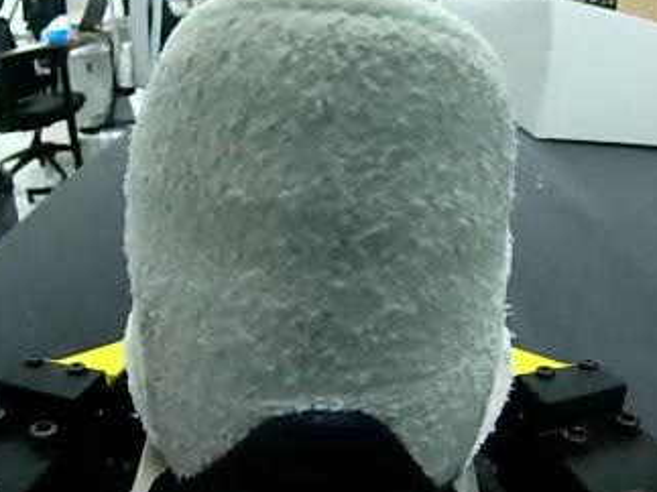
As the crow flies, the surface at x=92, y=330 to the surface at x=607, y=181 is 14.4 inches.
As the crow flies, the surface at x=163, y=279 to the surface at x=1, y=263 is 7.8 inches.
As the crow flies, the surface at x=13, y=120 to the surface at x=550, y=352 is 93.0 inches.
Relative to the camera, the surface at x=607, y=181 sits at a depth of 11.8 inches.
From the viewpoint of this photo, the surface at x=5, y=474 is 1.8 inches away.
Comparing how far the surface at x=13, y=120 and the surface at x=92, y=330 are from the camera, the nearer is the surface at x=92, y=330.
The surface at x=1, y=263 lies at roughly 7.3 inches from the camera.
